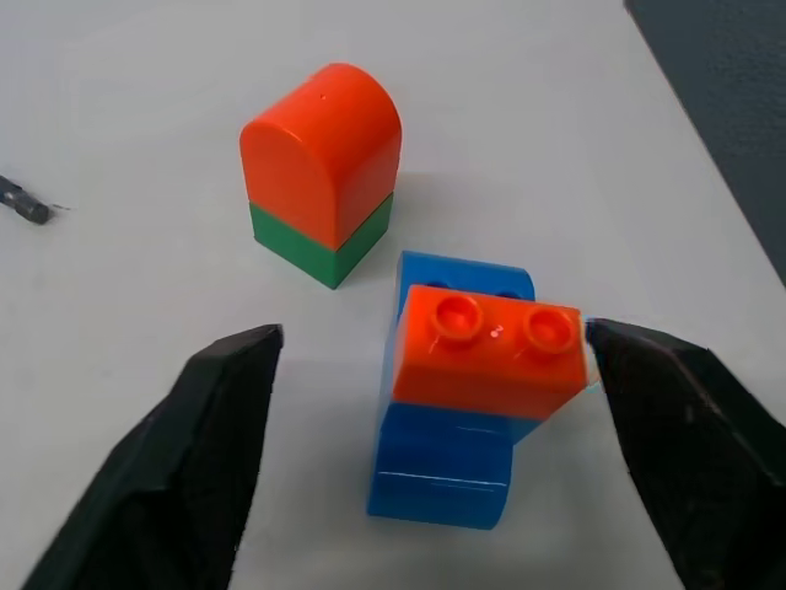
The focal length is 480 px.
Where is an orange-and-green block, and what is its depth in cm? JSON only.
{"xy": [321, 175], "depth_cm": 11.8}
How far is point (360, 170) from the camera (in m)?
0.126
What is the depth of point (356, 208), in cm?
13.5
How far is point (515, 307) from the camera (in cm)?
9.2
